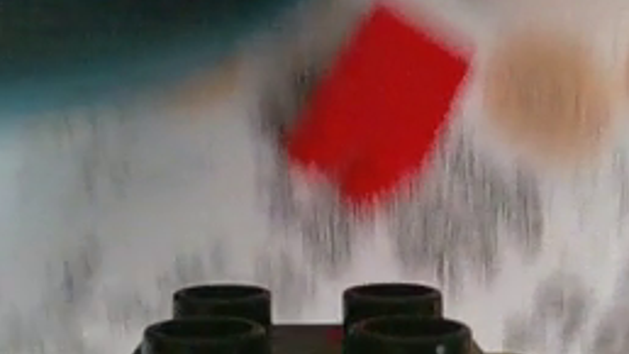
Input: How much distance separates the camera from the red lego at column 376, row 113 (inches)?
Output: Approx. 9.0in
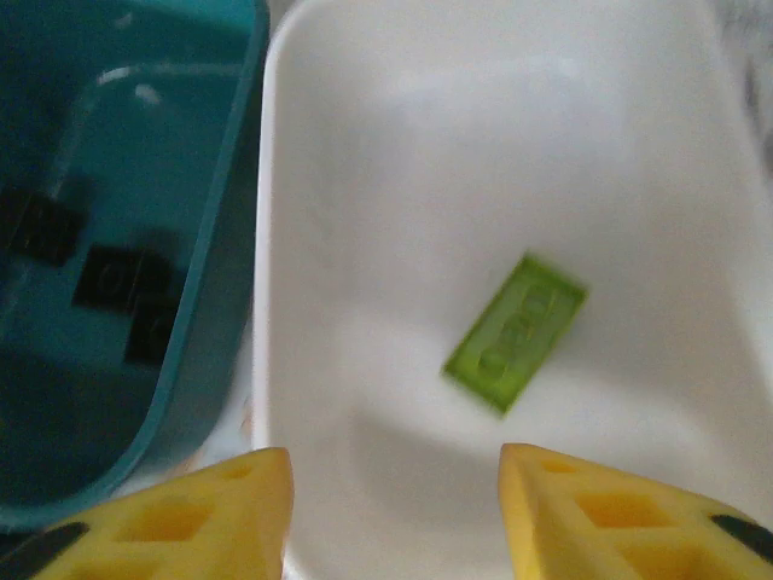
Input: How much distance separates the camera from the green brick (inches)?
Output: Approx. 7.6in
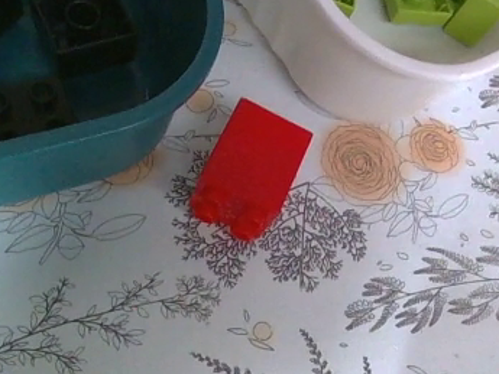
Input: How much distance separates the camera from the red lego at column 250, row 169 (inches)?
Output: Approx. 8.1in
